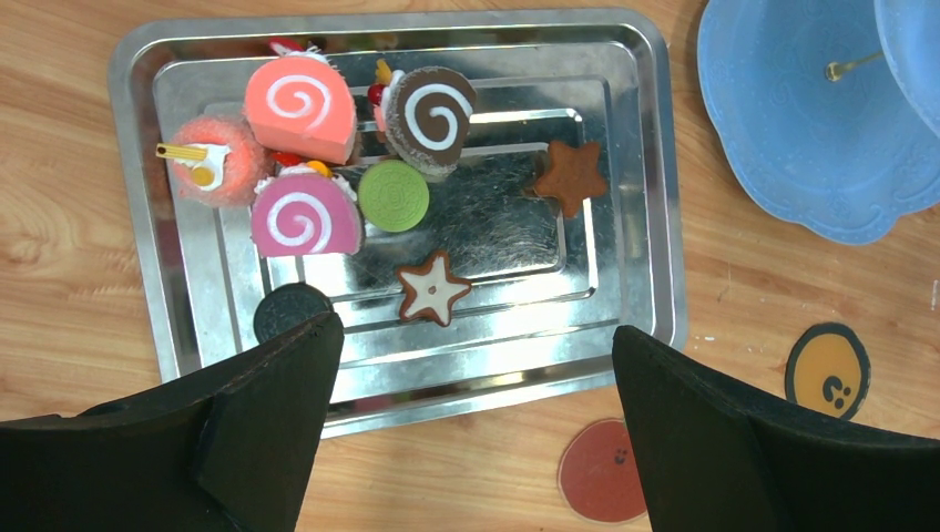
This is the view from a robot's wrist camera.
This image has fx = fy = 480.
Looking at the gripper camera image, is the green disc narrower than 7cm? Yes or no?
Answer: yes
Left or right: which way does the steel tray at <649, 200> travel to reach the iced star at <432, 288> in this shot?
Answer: left
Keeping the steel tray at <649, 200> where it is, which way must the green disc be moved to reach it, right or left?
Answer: right
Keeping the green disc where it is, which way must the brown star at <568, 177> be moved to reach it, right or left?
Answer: left
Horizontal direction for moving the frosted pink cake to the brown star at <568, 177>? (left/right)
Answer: right
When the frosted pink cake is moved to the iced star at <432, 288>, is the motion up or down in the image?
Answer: down
